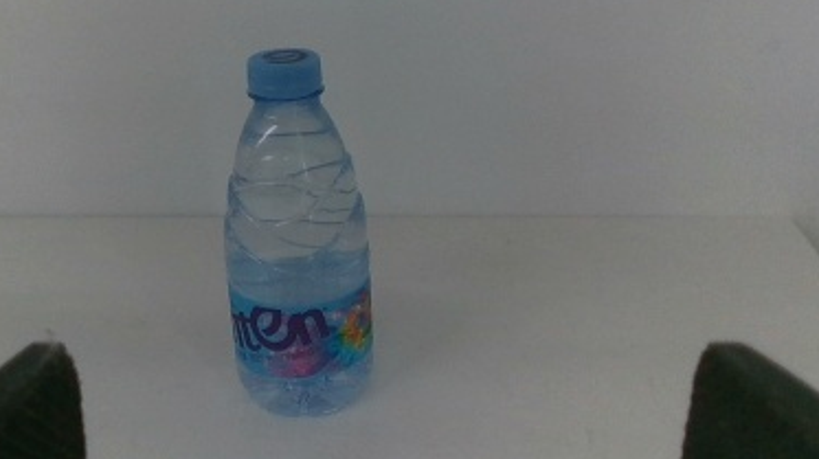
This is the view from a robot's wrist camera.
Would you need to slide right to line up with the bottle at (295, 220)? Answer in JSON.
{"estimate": false}

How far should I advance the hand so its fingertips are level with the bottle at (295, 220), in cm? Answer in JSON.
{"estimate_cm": 28.9}

